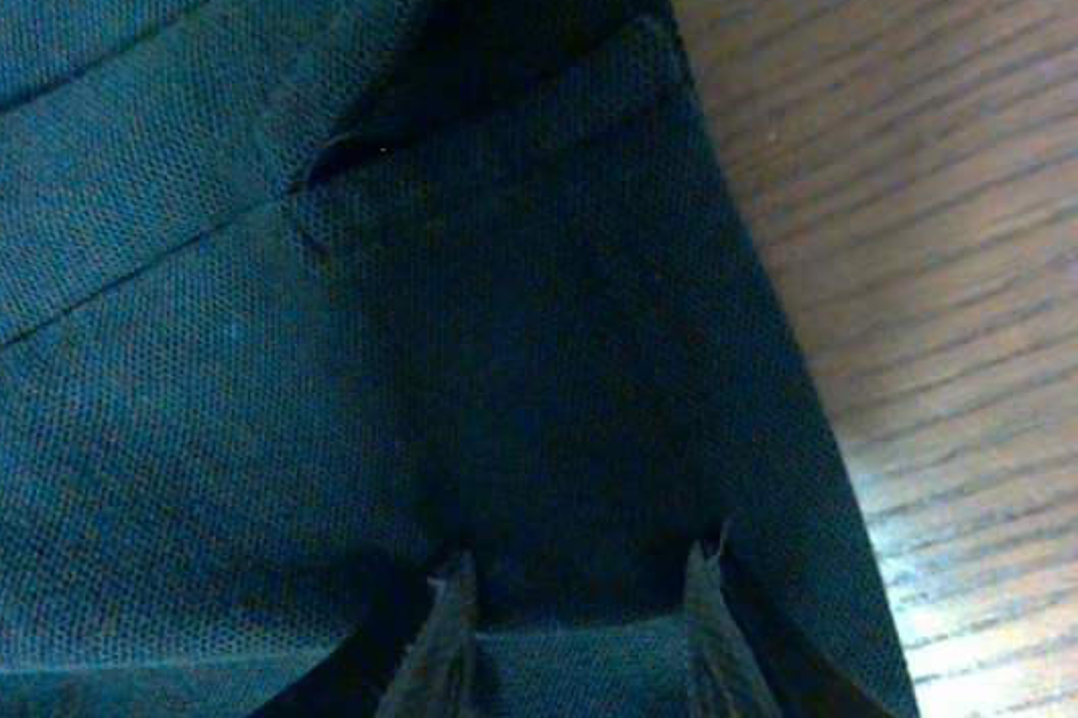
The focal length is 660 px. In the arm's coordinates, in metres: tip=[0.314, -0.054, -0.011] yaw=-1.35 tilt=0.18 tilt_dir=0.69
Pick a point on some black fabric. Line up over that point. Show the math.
Black fabric: at (367, 330)
Spot straight below the gripper: (582, 591)
Gap right in the picture ≈ -0.030 m
Gap up in the picture ≈ 0.037 m
Picture right, in the arm's axes = (cos(yaw), sin(yaw)) = (cos(-1.35), sin(-1.35)) = (0.219, -0.976)
Picture up, in the arm's axes = (-sin(yaw), cos(yaw)) = (0.976, 0.219)
Move = gap right × picture right + gap up × picture up = -0.030 × (0.219, -0.976) + 0.037 × (0.976, 0.219) = (0.030, 0.037) m
New position = tip + move = (0.314, -0.054) + (0.030, 0.037) = (0.344, -0.017) m
Length of the move = √(0.030² + 0.037²) = 0.048 m
Lined up before moving (within 0.02 m)? 0.048 ≥ 0.02, so no
